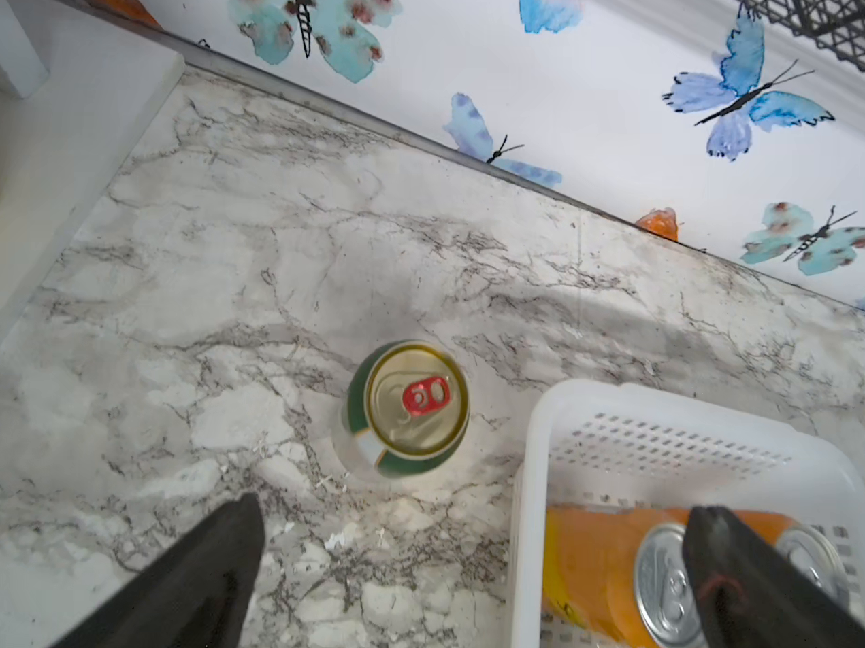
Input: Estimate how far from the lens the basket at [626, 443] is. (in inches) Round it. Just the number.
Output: 12
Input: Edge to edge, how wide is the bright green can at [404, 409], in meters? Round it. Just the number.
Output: 0.06
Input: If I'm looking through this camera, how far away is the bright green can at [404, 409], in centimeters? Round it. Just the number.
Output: 22
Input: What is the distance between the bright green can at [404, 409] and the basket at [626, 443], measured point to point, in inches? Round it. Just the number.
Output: 7
